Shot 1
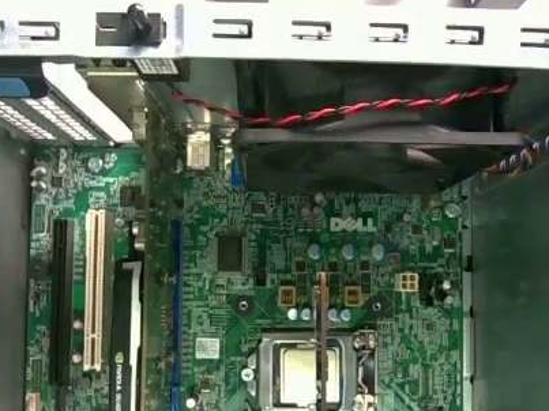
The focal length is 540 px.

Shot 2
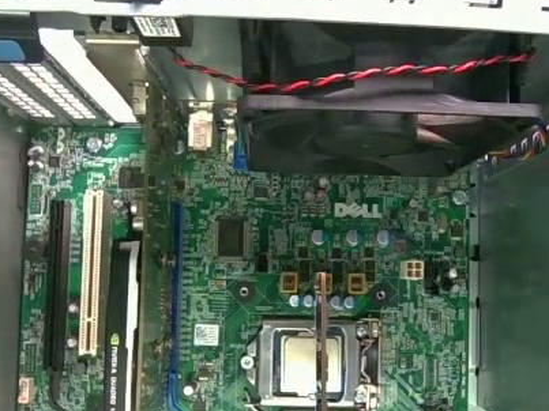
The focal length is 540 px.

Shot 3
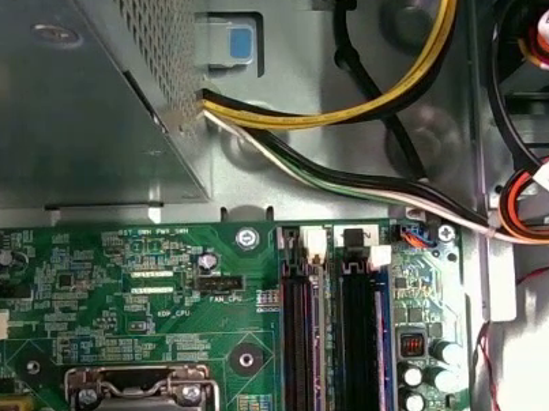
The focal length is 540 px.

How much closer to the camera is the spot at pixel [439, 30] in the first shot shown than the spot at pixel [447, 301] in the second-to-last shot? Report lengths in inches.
5.4 inches
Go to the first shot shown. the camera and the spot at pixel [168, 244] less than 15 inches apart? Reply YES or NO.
YES
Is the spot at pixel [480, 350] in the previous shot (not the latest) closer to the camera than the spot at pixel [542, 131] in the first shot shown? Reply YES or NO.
NO
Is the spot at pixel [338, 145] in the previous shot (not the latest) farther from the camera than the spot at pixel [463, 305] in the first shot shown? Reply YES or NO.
NO
